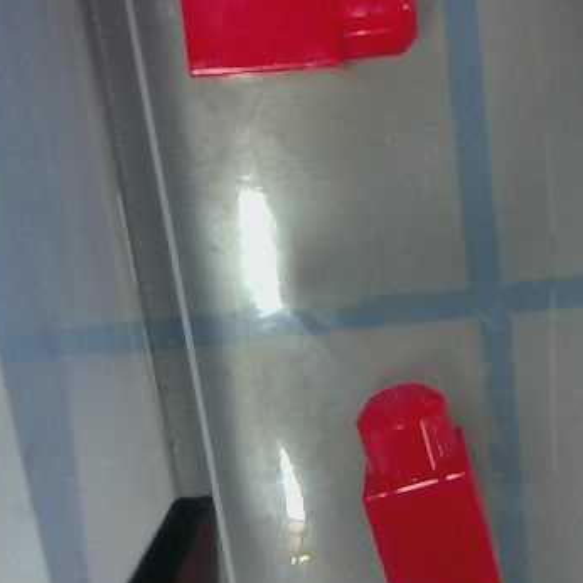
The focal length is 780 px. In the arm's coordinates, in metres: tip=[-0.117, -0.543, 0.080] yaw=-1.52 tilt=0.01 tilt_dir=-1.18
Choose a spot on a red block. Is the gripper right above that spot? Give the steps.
Red block: pixel (420, 497)
Spot straight below the gripper: (432, 416)
Error right in the image ≈ -0.004 m
Error up in the image ≈ -0.019 m
Image right, in the arm's axes = (cos(yaw), sin(yaw)) = (cos(-1.52), sin(-1.52)) = (0.051, -0.999)
Image up, in the arm's axes = (-sin(yaw), cos(yaw)) = (0.999, 0.051)
Move = error right · image right + error up · image up = -0.004 · (0.051, -0.999) + (-0.019) · (0.999, 0.051) = (-0.019, 0.003) m
Target = tip + move = (-0.117, -0.543) + (-0.019, 0.003) = (-0.136, -0.540) m
Distance to move = √((-0.019)² + 0.003²) = 0.019 m
Lined up (within 0.02 m)? 0.019 < 0.02, so yes
